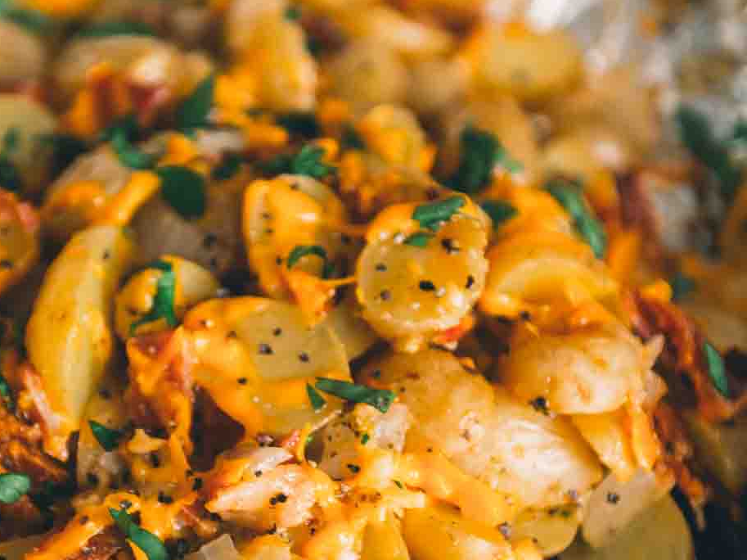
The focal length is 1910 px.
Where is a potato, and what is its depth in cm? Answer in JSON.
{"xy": [78, 318], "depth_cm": 37.5}
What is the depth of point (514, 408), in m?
0.380
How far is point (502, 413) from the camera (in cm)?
37.8
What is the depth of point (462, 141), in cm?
45.1
